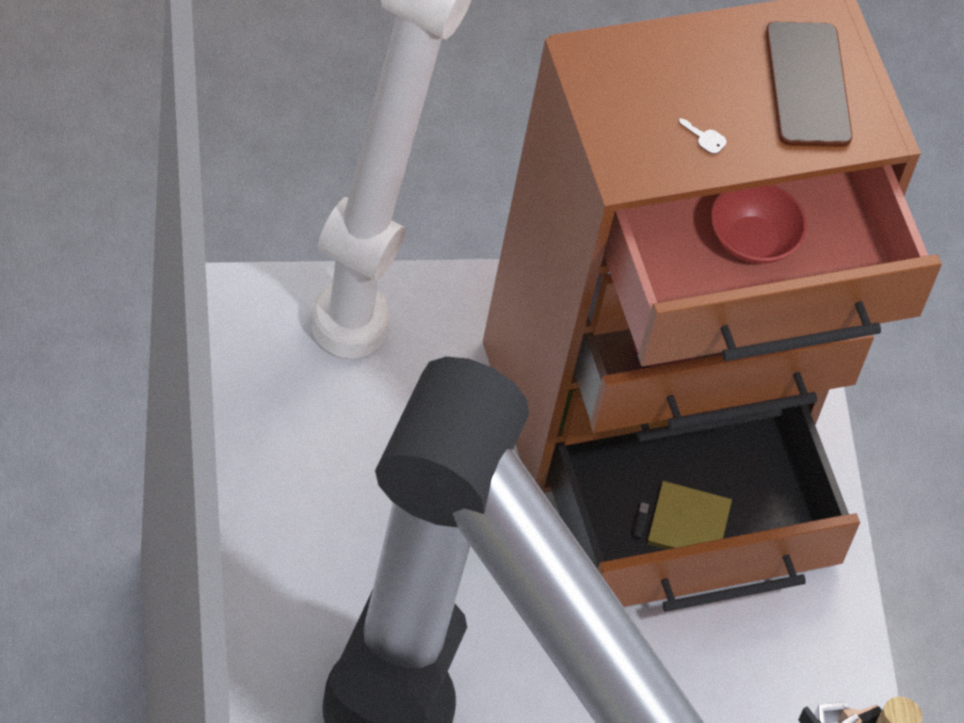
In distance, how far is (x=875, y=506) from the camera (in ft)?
13.81

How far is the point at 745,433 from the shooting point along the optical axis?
135.06 inches

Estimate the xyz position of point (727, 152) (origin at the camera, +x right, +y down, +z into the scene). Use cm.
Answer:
(23.1, -19.6, 297.5)

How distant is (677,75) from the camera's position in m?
3.02

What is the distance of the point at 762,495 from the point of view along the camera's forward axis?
3391mm

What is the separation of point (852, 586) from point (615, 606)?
2.189 ft

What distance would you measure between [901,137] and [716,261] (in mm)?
210

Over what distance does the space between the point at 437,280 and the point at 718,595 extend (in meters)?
0.51

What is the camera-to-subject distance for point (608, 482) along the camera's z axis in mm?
3378

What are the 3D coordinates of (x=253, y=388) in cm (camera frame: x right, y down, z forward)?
(-24.6, 2.9, 340.8)

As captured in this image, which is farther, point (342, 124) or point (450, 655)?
point (342, 124)

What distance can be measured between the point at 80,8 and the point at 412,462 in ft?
6.44

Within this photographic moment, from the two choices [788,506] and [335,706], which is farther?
[788,506]

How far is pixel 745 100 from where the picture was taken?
3.01m

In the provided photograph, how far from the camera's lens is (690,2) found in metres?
4.64

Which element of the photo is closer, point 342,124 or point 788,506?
point 788,506

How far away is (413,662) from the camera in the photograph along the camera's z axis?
119.83 inches
